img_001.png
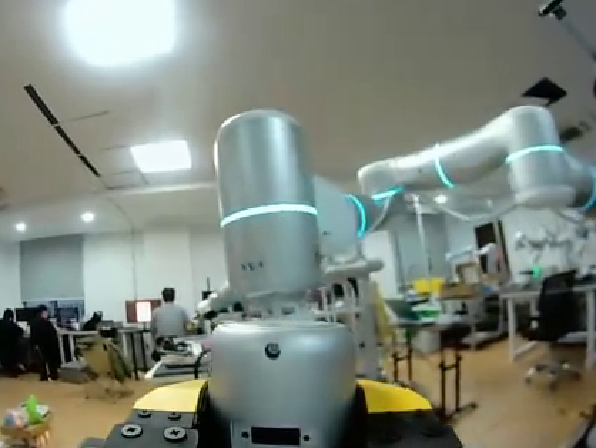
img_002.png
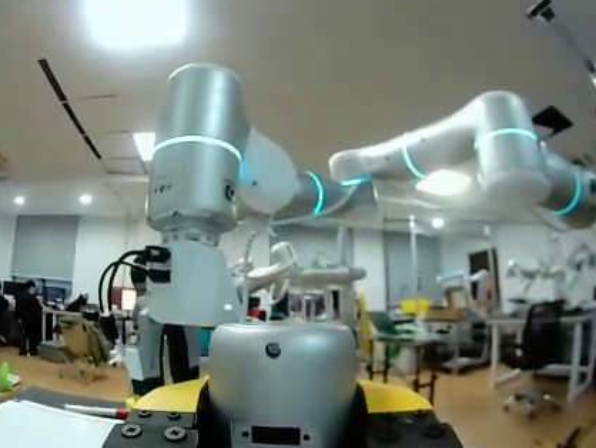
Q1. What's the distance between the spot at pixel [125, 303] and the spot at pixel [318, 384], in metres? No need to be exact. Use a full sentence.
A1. Measured in 3D, the distance from the spot at pixel [125, 303] to the spot at pixel [318, 384] is 4.7 m.

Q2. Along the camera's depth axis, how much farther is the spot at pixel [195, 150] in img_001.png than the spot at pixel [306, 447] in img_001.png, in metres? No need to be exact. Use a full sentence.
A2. Compared with the spot at pixel [306, 447] in img_001.png, the spot at pixel [195, 150] in img_001.png is farther from the lens by 3.0 m.

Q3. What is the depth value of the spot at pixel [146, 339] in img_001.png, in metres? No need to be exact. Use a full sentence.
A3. The spot at pixel [146, 339] in img_001.png sits 4.0 m from the camera.

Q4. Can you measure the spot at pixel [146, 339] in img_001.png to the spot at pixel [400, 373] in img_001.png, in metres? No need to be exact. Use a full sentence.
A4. Taking depth into account, the spot at pixel [146, 339] in img_001.png and the spot at pixel [400, 373] in img_001.png are 3.7 m apart.

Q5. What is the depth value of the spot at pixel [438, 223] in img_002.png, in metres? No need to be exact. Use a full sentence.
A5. The camera sees the spot at pixel [438, 223] in img_002.png at a depth of 4.8 m.

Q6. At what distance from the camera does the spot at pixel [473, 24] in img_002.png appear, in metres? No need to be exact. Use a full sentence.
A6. The spot at pixel [473, 24] in img_002.png is at a depth of 1.4 m.

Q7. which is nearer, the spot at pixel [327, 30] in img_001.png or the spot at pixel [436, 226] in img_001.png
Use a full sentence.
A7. Weighing the spot at pixel [327, 30] in img_001.png against the spot at pixel [436, 226] in img_001.png for camera distance, the nearer is the spot at pixel [327, 30] in img_001.png.

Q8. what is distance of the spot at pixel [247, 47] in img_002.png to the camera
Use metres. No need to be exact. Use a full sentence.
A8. The camera sees the spot at pixel [247, 47] in img_002.png at a depth of 1.8 m.

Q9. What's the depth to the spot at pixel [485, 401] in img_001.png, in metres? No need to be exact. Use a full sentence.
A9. The range from the camera to the spot at pixel [485, 401] in img_001.png is 1.7 m.

